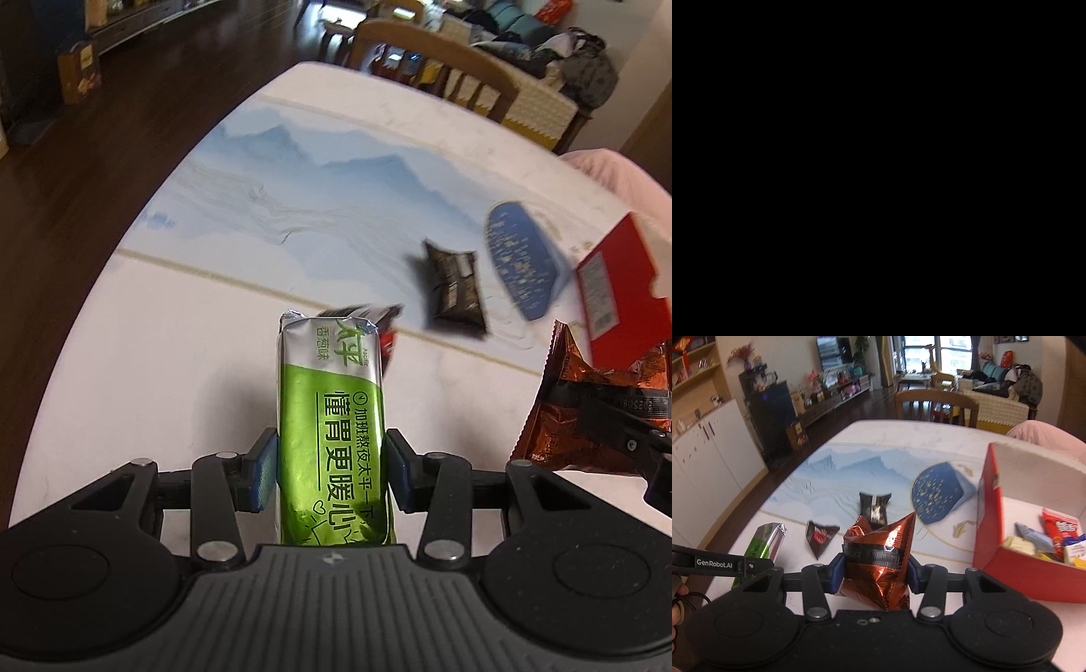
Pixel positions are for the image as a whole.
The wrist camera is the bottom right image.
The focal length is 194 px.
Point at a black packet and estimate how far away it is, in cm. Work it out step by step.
Pixel: (875, 509)
Edge pixels: (859, 510), (886, 511)
Size in the image = √((886 - 859)² + (511 - 510)²) = 27 px
Real size ≈ 4.3 cm
Distance from the camera = focal length × real size / size in the image = 194 × 4.3 / 27 = 30.9 cm
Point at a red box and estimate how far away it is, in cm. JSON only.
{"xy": [990, 532], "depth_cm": 18.9}
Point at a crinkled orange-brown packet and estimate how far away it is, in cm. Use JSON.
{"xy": [879, 561], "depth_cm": 11.6}
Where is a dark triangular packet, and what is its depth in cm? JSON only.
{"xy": [819, 537], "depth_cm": 28.0}
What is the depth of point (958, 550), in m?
0.266
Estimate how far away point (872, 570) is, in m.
0.114
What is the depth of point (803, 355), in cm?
217.0
